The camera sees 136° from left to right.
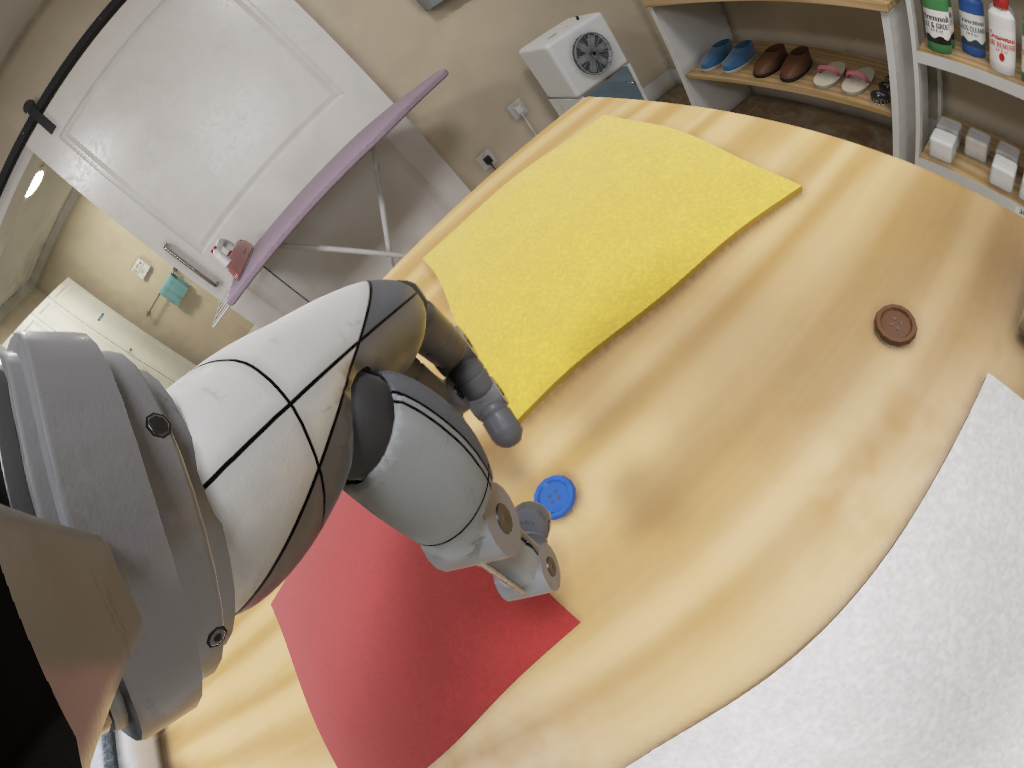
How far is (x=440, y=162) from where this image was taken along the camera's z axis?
5.665 ft

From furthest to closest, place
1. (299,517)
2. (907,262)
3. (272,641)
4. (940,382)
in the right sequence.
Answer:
(272,641) → (907,262) → (940,382) → (299,517)

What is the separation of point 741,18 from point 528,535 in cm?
230.7

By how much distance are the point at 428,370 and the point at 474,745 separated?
7.27 inches

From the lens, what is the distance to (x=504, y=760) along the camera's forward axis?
5.85 inches

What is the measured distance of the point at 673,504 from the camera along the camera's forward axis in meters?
0.176

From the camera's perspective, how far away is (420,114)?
1.604m

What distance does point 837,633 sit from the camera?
107 mm

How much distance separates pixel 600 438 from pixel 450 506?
0.132 metres

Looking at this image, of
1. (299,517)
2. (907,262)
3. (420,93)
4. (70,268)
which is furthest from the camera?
(70,268)

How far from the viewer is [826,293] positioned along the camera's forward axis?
17.5 centimetres

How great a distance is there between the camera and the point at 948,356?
12.3 centimetres

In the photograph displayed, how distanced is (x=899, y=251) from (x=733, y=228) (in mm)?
102

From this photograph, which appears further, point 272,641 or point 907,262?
point 272,641

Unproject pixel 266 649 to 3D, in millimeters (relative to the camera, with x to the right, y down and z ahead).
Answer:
(-206, 223, 272)

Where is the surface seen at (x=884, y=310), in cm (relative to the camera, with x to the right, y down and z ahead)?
(17.7, -3.5, 14.9)

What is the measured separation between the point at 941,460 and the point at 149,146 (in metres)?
2.089

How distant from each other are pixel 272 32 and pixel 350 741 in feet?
6.491

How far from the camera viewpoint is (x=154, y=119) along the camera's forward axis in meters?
1.023

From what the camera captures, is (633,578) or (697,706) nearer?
(697,706)

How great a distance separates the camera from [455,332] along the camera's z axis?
167 mm

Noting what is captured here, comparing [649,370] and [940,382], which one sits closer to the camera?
[940,382]

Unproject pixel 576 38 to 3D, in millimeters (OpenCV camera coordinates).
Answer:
(260, -1394, 1333)
